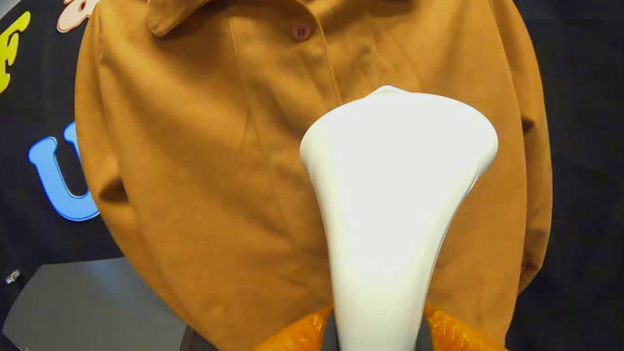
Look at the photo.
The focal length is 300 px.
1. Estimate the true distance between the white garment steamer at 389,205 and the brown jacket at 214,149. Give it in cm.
Around 15.1 centimetres.
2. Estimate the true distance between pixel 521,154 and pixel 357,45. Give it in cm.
Around 17.7 centimetres, point to point.
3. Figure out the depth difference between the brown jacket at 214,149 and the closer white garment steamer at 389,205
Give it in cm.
The gap is 10.1 centimetres.
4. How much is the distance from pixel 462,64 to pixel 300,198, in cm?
My estimate is 17.8 centimetres.
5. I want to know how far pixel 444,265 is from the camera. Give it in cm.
Maybe 23.8 centimetres.
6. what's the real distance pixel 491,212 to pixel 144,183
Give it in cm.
It comes to 30.0 centimetres.
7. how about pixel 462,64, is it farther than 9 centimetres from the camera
Yep.
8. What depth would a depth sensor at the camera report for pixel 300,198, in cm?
Somewhere near 23.3 centimetres.
